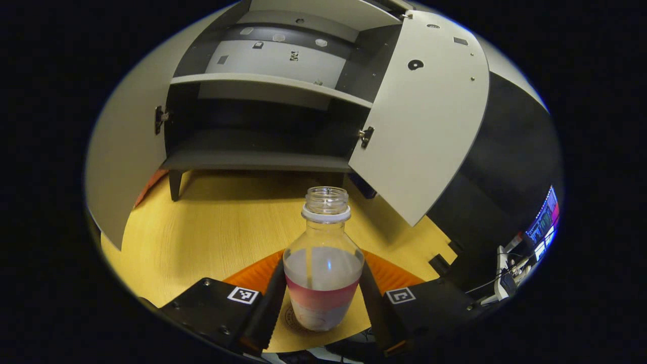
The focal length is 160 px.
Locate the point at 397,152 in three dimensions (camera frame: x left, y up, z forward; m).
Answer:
(-0.135, 0.065, 0.266)

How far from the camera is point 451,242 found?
0.377 metres

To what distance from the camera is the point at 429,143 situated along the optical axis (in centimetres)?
20.9

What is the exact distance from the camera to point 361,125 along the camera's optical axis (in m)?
0.365

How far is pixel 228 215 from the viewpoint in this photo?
11.24 inches

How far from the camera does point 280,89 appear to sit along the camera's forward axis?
0.402 metres

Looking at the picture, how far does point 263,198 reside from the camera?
357 mm

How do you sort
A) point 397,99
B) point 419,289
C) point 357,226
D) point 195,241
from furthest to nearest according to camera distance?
point 357,226 → point 397,99 → point 195,241 → point 419,289

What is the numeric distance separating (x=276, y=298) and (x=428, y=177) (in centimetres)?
25.7

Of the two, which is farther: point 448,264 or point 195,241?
point 448,264

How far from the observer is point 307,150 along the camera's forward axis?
38.6 cm

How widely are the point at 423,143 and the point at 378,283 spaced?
0.784ft

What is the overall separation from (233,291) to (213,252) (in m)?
0.212

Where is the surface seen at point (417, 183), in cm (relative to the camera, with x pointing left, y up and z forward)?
(-15.4, 0.2, 23.1)

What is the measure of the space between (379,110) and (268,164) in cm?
26.1

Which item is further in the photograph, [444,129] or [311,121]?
[311,121]

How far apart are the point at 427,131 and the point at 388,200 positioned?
15.7cm

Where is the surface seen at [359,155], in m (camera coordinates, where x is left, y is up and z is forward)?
(-0.083, 0.073, 0.351)

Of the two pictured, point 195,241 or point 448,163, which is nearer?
point 448,163

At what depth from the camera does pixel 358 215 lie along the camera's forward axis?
1.316ft

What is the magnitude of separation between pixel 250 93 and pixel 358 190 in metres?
0.478

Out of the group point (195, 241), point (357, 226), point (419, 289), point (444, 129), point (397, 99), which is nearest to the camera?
point (419, 289)

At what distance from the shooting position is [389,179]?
0.281 metres
